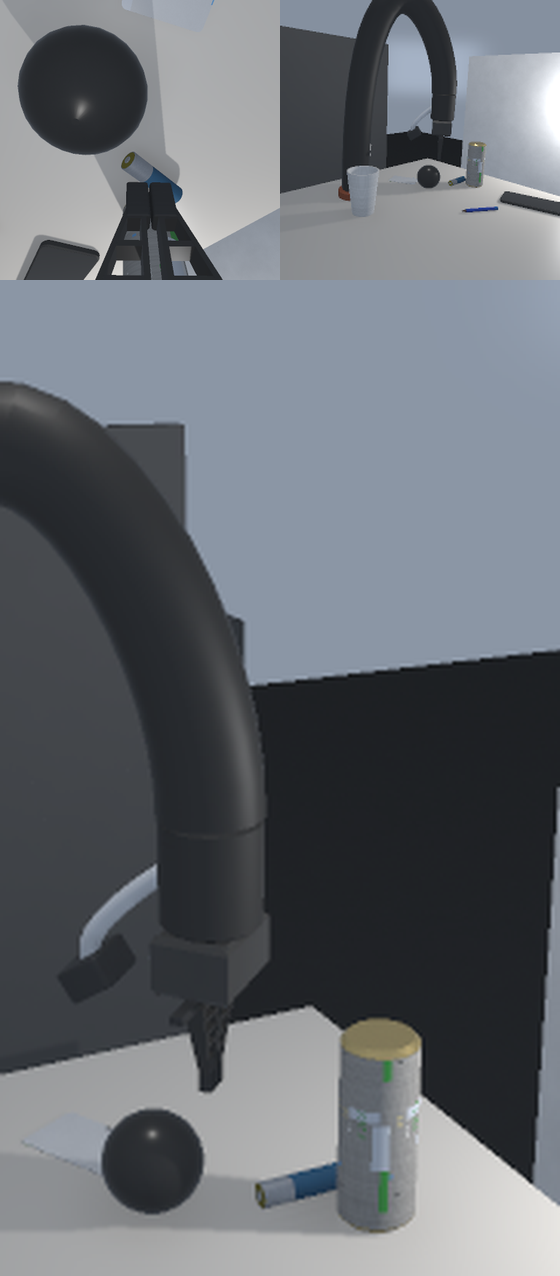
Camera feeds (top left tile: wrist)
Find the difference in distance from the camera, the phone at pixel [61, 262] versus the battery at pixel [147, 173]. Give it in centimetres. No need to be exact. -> 8 centimetres.
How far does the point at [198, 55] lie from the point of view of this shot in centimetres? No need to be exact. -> 14 centimetres.
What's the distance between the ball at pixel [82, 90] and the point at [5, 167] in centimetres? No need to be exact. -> 15 centimetres.
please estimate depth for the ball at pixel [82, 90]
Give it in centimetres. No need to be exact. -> 8 centimetres.
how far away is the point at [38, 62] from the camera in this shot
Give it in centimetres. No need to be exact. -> 8 centimetres.
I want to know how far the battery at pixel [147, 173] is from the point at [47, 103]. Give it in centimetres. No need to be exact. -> 11 centimetres.
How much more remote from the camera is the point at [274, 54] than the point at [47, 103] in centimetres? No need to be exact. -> 6 centimetres.
